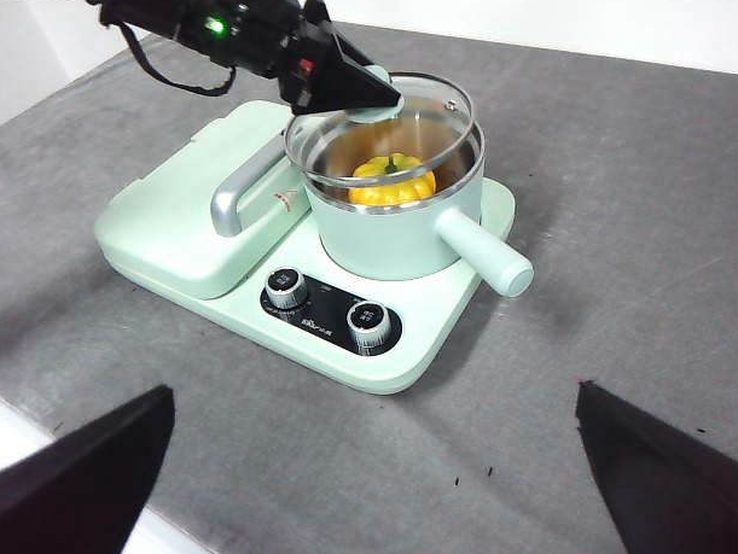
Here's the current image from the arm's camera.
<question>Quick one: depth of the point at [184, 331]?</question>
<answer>538 millimetres</answer>
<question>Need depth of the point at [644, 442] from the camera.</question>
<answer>94 millimetres</answer>
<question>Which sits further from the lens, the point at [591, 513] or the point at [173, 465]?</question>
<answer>the point at [173, 465]</answer>
